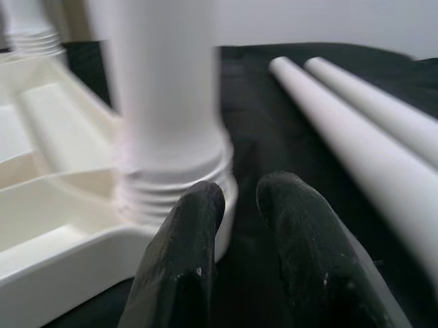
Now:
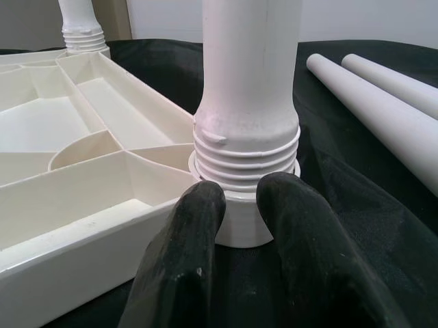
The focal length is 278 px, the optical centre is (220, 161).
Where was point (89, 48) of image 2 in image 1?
[39, 52]
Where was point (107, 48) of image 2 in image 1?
[62, 50]
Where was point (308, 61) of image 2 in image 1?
[272, 65]
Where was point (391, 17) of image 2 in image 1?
[355, 20]
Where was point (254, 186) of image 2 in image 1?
hidden
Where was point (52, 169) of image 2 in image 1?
out of view
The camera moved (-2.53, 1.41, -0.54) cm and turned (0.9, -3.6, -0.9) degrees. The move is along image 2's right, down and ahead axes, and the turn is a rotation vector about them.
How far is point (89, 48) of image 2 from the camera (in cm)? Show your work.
In image 1: (39, 52)
Lens distortion: small
Corrected for the turn = (39, 52) rotated by (-0.9, 3.6, 0.9) degrees = (65, 58)
Shift in x = 65 - 89 = -24 px
Pixels from centre = 65 - 220 = -155 px
Depth = (focal length * move right - pixels from centre * move ahead) / shift = (278 * (-2.53) - (-155) * (-0.54)) / (-24) = (-703.34 - 83.7) / (-24) = -787.04 / (-24) = 32.8 cm
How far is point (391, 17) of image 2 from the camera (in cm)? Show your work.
In image 1: (355, 20)
Lens distortion: small
Corrected for the turn = (355, 20) rotated by (-0.9, 3.6, 0.9) degrees = (378, 23)
Shift in x = 378 - 391 = -13 px
Pixels from centre = 378 - 220 = 158 px
Depth = (focal length * move right - pixels from centre * move ahead) / shift = (278 * (-2.53) - 158 * (-0.54)) / (-13) = (-703.34 - (-85.32)) / (-13) = -618.02 / (-13) = 47.5 cm
